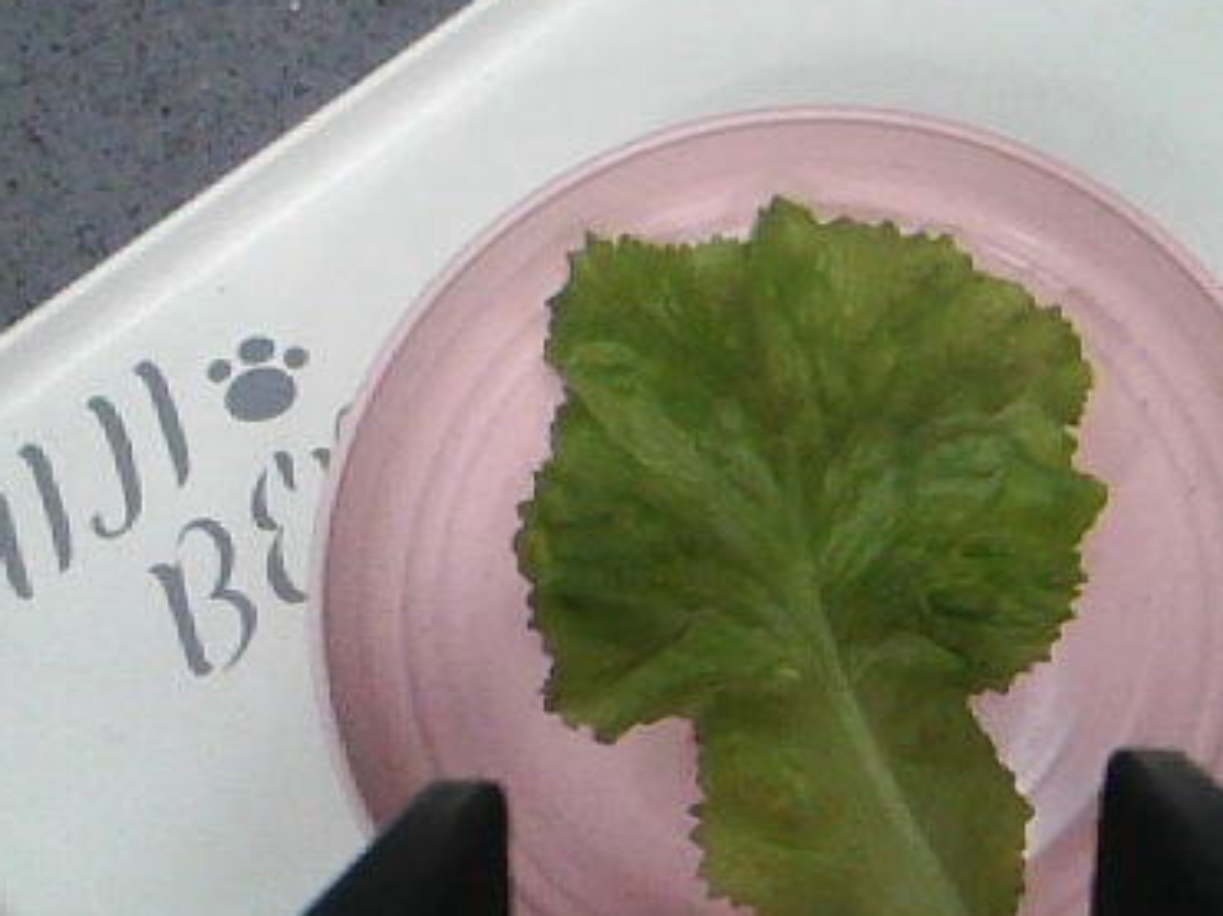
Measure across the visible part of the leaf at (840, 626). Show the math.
True span ≈ 10.3 cm
Edges: (529, 590), (1050, 651)
Span in the image = √((1050 − 529)² + (651 − 590)²) = 525 px
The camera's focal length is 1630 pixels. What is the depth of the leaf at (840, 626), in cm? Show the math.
Depth = focal length × true span ÷ span in the image = 1630 × 10.3 ÷ 525 = 32.0 cm
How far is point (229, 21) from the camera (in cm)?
38.0
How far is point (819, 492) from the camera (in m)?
0.317
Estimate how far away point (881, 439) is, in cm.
32.0
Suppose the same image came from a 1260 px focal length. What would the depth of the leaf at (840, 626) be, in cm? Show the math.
Depth = focal length × true span ÷ span in the image = 1260 × 10.3 ÷ 525 = 24.7 cm
